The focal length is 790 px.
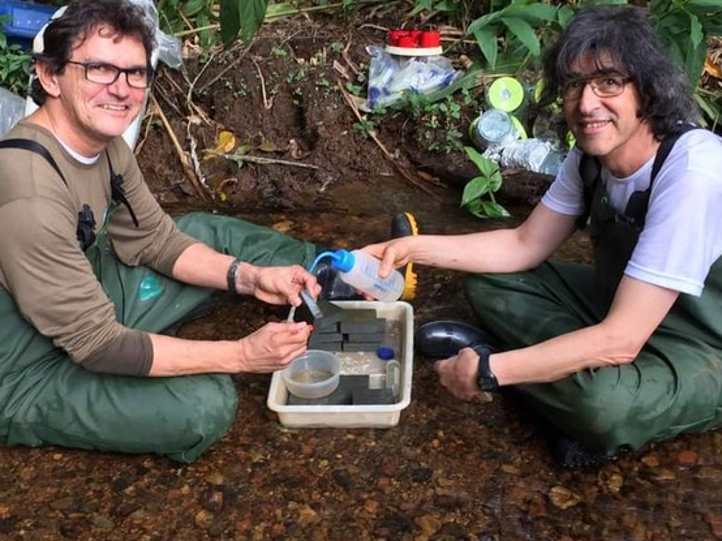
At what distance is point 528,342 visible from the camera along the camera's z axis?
260cm

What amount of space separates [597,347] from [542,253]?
684 mm

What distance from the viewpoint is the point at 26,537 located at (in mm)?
2098

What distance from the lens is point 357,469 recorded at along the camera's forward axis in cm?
232

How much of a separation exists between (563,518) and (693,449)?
513 mm

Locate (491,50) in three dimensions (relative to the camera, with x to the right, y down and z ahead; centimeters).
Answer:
(70, -118, 418)

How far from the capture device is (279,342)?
7.11ft

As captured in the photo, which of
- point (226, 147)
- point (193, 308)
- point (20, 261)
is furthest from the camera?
point (226, 147)

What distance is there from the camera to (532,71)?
14.3ft

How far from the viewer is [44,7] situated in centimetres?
425

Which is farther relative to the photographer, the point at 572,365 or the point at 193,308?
the point at 193,308

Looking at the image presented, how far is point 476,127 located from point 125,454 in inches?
99.5

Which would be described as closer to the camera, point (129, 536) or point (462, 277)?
point (129, 536)

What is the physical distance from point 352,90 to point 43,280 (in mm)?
2674

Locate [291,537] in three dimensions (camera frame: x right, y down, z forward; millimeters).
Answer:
(-182, 697, 2099)

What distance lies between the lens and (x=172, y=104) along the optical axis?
4.32 m

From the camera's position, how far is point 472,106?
4.26 meters

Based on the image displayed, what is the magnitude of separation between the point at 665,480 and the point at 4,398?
6.20ft

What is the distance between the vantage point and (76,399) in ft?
7.35

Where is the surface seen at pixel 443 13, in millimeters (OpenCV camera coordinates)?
(501, -1554, 4704)

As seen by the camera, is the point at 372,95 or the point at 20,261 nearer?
the point at 20,261

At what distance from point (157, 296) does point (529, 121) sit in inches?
92.4

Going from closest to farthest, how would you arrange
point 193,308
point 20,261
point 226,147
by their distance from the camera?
point 20,261 → point 193,308 → point 226,147
